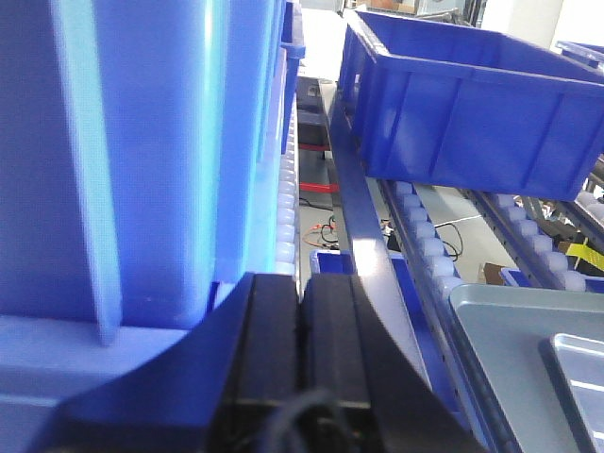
The range from the camera to the spot at (576, 113) is 23in.
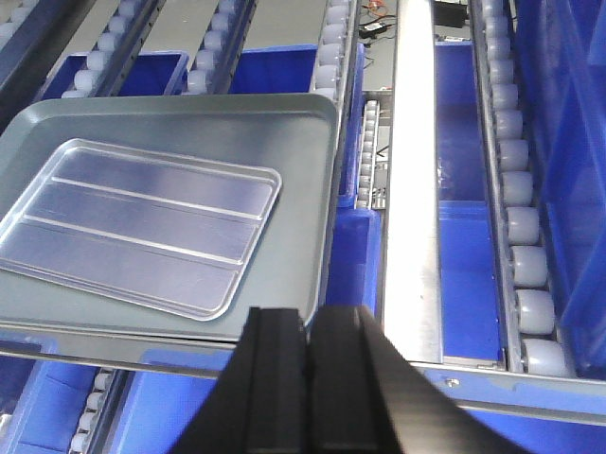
The range from the camera to the spot at (252, 183) is 17in.
